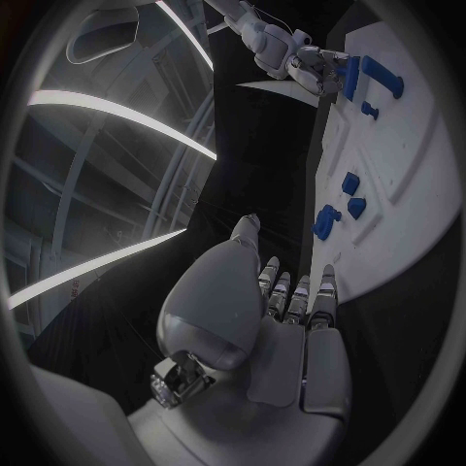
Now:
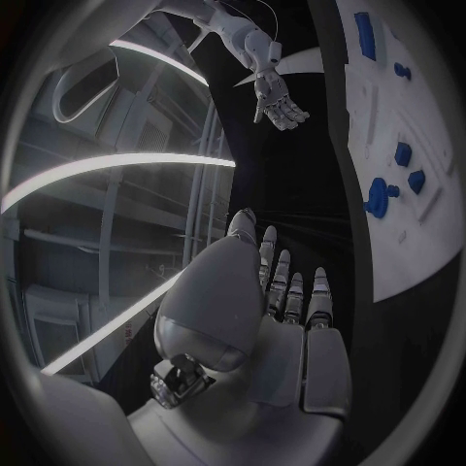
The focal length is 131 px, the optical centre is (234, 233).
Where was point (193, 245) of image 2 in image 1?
[157, 222]
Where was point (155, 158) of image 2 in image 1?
[141, 120]
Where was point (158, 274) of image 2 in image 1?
[115, 239]
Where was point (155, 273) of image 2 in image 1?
[112, 237]
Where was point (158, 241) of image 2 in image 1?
[122, 205]
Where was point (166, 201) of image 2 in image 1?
[140, 167]
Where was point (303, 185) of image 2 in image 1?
[273, 202]
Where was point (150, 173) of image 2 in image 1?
[132, 133]
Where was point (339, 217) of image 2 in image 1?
[299, 242]
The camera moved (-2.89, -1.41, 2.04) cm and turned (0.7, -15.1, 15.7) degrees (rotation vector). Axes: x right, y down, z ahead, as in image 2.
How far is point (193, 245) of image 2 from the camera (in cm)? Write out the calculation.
Same point in image 1: (157, 222)
Lens distortion: too large to triangulate
Estimated depth ≈ 220.6 cm
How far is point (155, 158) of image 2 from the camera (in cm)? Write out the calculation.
Same point in image 1: (141, 120)
Lens distortion: too large to triangulate
Estimated depth ≈ 123.3 cm
